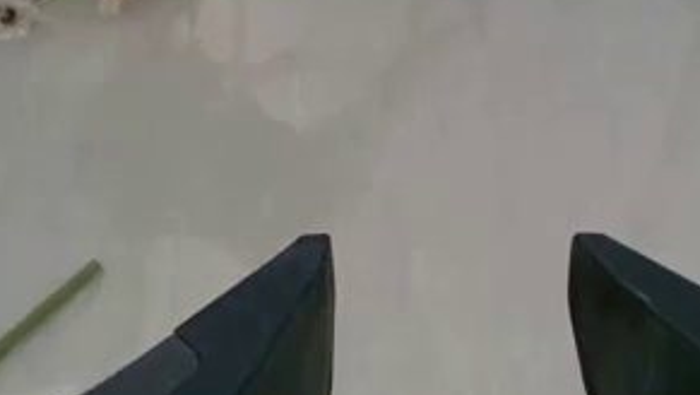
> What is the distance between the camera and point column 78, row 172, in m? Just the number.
0.322
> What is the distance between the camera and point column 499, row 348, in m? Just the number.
0.265
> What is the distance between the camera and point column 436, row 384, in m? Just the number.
0.258
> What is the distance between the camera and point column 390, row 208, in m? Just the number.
0.304
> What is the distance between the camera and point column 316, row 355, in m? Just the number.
0.091
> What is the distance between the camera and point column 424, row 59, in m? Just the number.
0.355
